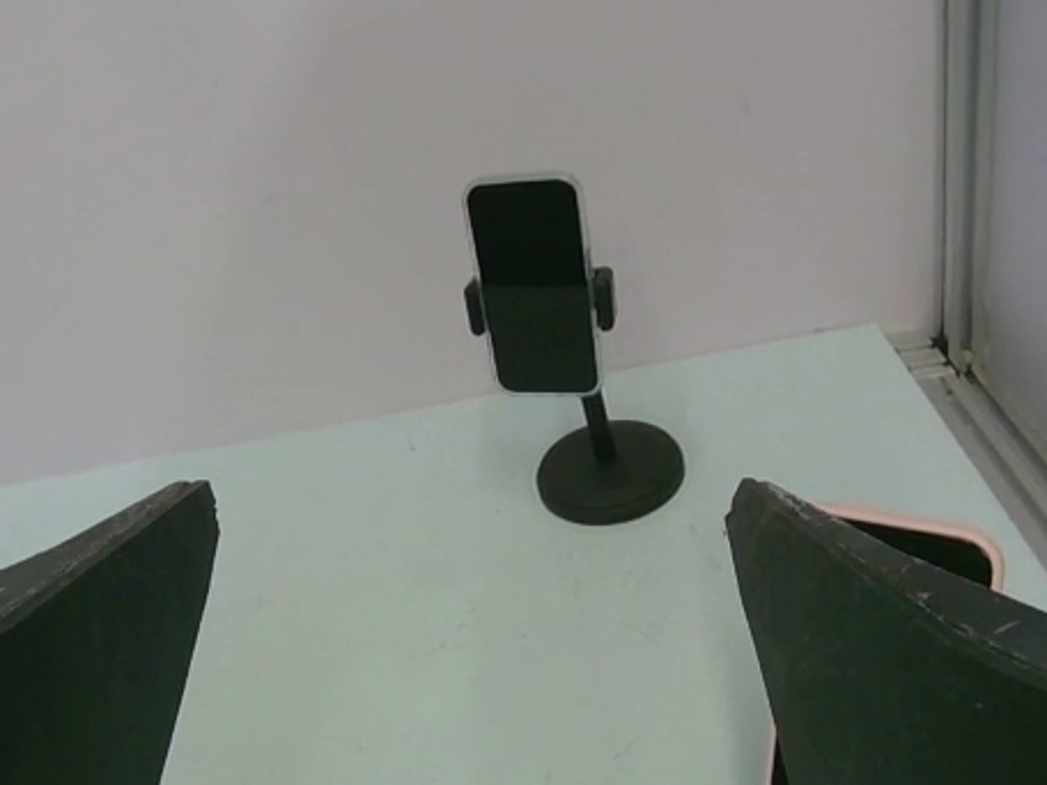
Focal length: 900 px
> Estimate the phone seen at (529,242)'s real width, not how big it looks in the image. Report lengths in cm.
Close to 7.0cm.
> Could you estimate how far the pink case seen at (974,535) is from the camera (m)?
Around 0.318m.
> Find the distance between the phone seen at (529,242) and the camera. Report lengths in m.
The phone seen at (529,242) sits about 0.544m away.
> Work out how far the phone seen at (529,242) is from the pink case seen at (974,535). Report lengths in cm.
About 30.5cm apart.
